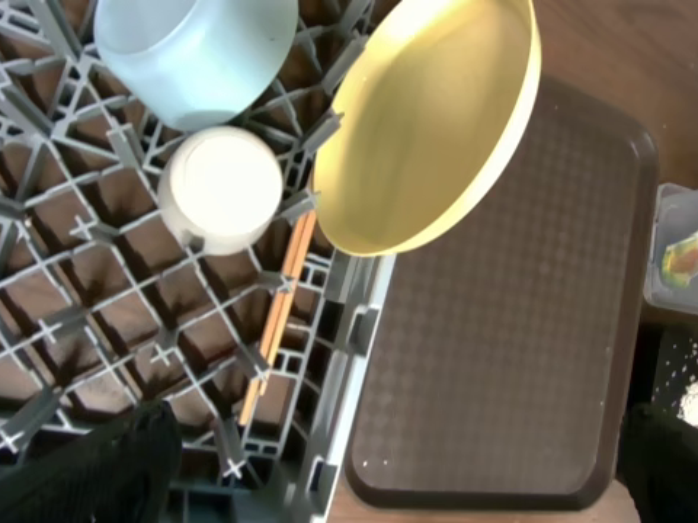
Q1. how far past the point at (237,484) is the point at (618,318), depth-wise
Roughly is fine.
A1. 134 millimeters

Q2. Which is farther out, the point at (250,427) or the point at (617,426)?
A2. the point at (617,426)

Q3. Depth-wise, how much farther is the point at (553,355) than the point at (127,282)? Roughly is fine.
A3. 114 millimeters

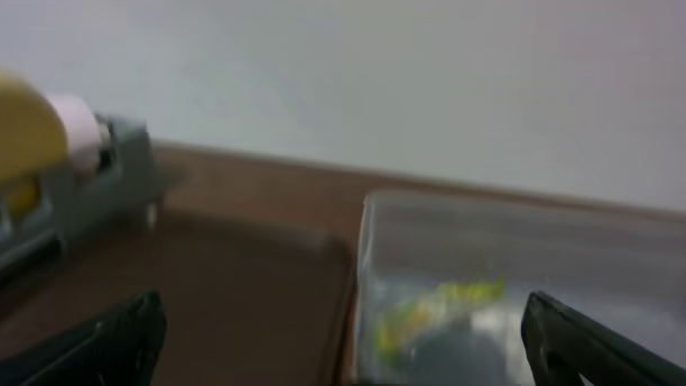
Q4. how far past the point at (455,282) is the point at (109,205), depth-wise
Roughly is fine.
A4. 87 millimeters

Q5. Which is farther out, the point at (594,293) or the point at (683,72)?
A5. the point at (683,72)

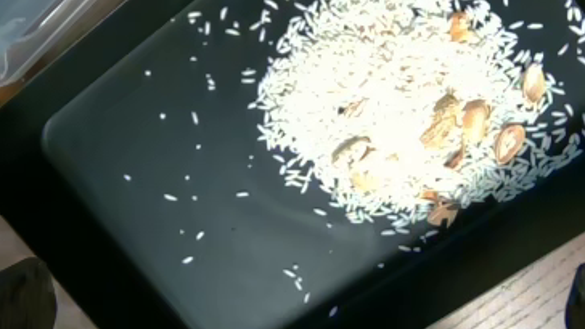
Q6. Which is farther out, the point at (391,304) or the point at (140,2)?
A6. the point at (391,304)

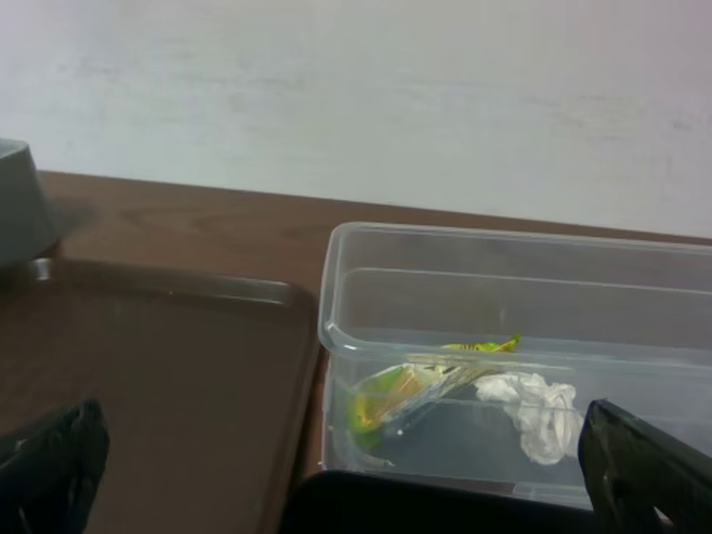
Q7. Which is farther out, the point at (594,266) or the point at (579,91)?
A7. the point at (579,91)

